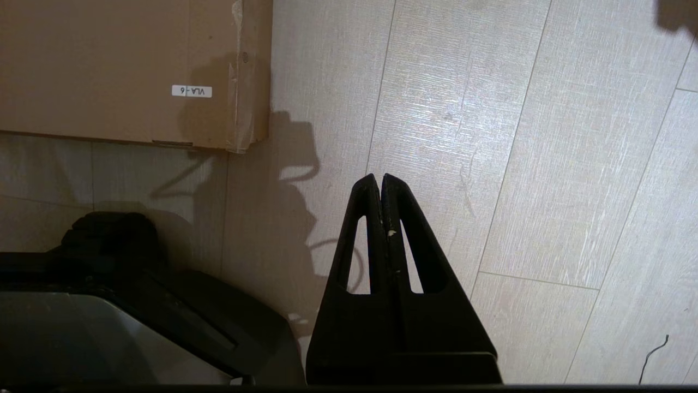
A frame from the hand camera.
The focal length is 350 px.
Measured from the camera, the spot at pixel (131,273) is 35.0 cm away.
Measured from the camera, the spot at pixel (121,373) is 31.9 cm away.
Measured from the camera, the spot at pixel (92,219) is 47.4 cm away.
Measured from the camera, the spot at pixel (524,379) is 62.5 cm away.
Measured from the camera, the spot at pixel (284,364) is 47.5 cm away.
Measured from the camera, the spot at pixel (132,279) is 34.0 cm away.
